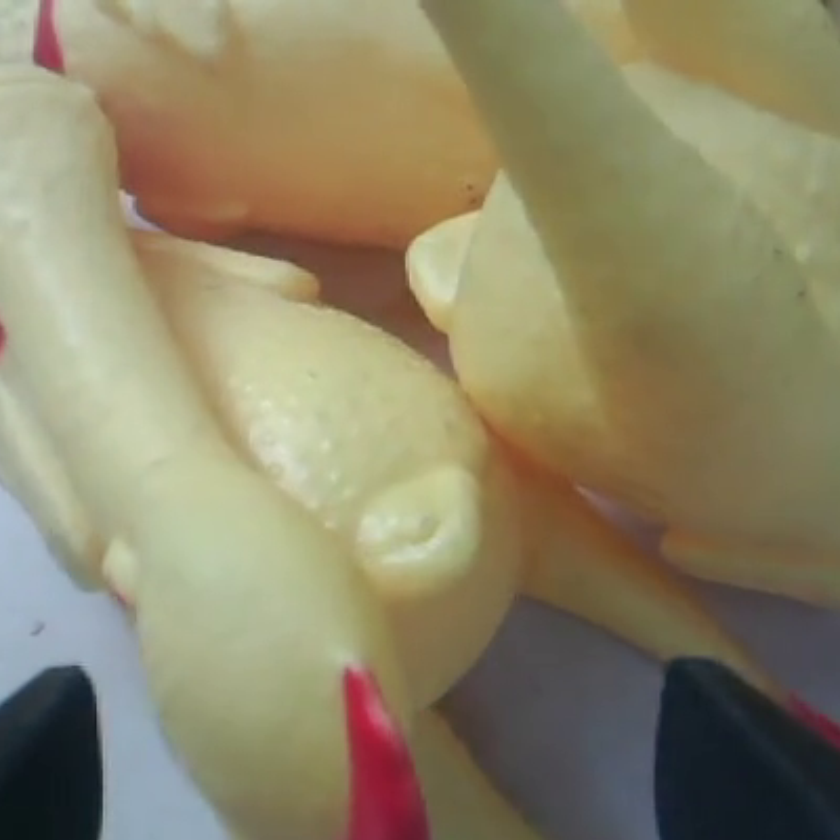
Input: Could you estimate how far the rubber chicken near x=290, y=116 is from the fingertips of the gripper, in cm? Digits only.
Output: 14
